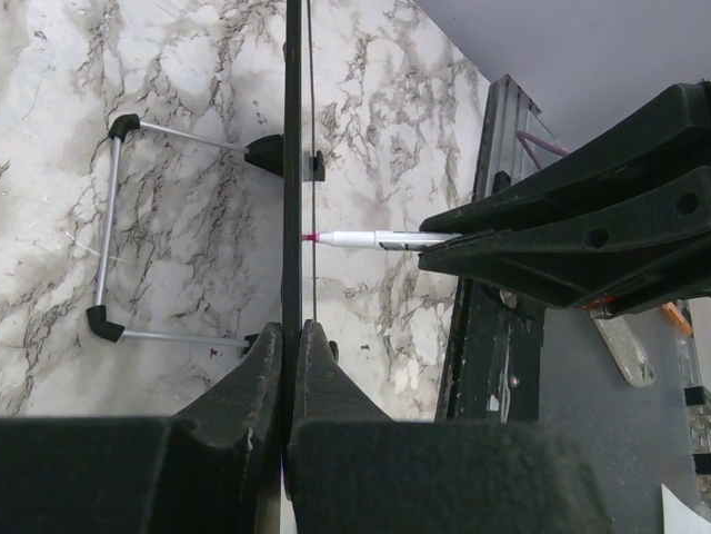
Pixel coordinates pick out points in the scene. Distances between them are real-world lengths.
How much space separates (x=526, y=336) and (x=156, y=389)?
0.422 meters

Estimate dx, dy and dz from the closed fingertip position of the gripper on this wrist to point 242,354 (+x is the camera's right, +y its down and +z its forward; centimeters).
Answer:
(-6.0, 4.0, 18.3)

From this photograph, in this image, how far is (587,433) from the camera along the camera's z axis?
587mm

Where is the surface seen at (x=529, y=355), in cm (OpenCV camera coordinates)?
(19.4, 10.0, 55.6)

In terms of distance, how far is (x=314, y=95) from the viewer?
472 mm

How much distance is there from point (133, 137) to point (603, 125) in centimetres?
74.8

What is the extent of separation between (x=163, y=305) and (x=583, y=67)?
714 mm

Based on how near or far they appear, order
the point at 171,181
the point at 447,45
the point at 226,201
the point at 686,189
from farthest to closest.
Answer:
the point at 447,45 → the point at 226,201 → the point at 171,181 → the point at 686,189

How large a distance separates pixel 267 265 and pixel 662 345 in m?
0.740

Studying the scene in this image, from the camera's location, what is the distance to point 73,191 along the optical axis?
0.289 m

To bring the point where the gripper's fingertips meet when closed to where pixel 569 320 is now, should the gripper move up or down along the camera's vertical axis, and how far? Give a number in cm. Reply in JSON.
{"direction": "down", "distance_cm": 5.0}

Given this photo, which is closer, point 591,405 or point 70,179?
point 70,179

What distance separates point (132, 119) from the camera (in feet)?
1.066

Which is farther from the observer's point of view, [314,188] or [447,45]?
[447,45]

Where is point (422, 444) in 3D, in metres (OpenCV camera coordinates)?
(0.005, 0.012, 0.034)

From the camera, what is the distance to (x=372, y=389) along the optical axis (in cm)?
39.7

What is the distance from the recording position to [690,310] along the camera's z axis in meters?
0.982

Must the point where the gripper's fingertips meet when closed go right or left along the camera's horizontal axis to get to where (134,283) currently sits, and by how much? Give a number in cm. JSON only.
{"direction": "left", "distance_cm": 12.2}

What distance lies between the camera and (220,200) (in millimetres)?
360

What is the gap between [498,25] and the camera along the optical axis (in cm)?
71.8

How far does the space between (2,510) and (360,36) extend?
0.604 m

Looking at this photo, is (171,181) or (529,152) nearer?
(171,181)

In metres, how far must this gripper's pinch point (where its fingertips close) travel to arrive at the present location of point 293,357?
0.029

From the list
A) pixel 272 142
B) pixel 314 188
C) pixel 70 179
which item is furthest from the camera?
pixel 314 188

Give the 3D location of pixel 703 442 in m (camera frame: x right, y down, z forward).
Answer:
(0.534, 0.270, 0.775)

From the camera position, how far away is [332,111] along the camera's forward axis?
48.1 cm

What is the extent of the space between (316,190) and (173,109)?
136 millimetres
